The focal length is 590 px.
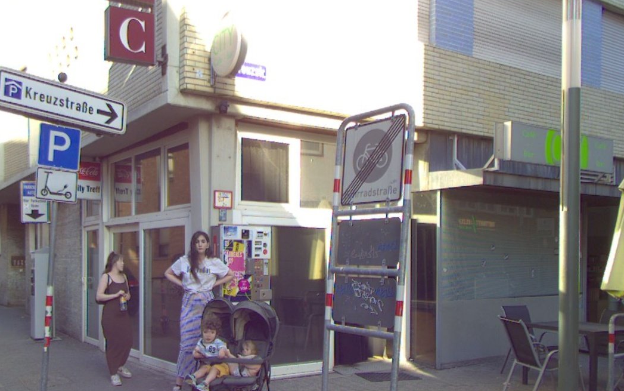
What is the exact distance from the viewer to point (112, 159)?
30.9ft

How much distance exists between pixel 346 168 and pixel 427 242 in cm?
447

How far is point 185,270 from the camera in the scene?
19.8ft

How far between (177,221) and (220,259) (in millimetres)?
1113

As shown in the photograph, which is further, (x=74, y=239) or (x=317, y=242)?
(x=74, y=239)

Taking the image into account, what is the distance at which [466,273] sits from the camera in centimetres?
906

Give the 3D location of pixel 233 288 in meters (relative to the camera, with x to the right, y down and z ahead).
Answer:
(-0.89, 0.99, 6.51)

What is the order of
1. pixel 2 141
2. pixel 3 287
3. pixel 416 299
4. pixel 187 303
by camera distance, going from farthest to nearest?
pixel 3 287 → pixel 2 141 → pixel 416 299 → pixel 187 303

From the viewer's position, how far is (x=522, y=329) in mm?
8107

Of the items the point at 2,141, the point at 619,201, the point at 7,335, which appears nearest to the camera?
the point at 619,201

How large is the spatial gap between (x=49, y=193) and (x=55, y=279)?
6.49m

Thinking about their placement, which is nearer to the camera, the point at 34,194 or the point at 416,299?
the point at 34,194

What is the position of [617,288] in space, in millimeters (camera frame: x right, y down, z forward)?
(3446, 1060, 7357)

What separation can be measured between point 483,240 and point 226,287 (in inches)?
179

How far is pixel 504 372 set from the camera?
798 centimetres

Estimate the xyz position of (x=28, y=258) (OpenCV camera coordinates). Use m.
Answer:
(-5.29, 1.09, 10.27)

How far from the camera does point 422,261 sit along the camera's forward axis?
8827 millimetres

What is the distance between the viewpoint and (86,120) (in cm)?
586

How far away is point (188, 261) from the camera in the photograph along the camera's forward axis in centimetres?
612

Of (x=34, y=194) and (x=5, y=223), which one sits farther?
(x=5, y=223)

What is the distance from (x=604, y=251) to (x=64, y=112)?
6266 millimetres

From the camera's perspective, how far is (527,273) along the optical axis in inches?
397

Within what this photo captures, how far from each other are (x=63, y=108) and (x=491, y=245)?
661cm
